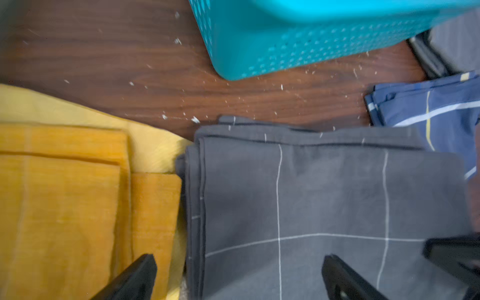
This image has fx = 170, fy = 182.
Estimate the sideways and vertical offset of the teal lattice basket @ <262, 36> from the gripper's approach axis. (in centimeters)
right by 1.3 centimeters, then up by 10.1 centimeters

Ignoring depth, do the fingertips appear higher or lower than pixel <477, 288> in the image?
higher

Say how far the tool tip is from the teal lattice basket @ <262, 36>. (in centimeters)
about 11.4 centimeters

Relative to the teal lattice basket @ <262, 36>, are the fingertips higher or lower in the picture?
lower

